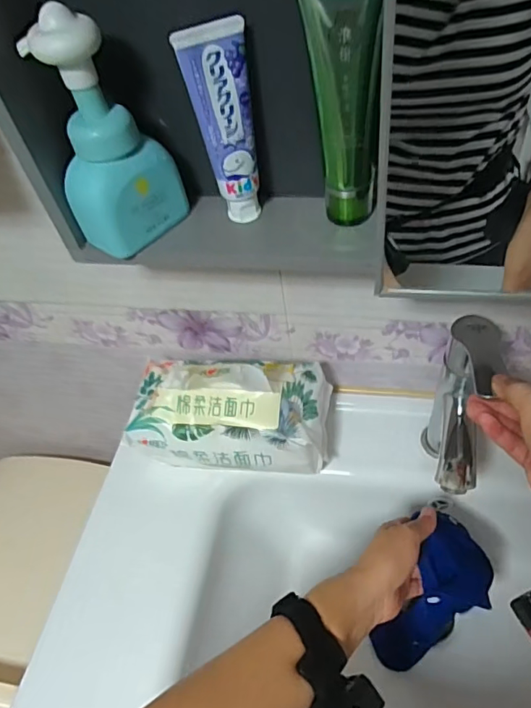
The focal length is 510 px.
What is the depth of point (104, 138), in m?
0.34
